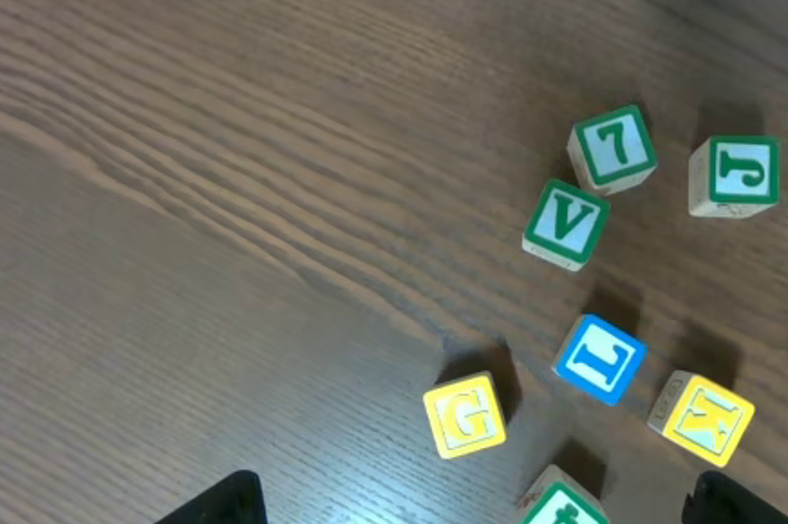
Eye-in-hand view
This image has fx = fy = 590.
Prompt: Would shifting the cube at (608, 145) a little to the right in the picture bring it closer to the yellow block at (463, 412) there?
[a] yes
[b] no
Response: [b] no

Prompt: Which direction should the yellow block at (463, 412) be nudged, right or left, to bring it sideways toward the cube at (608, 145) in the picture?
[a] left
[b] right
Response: [b] right

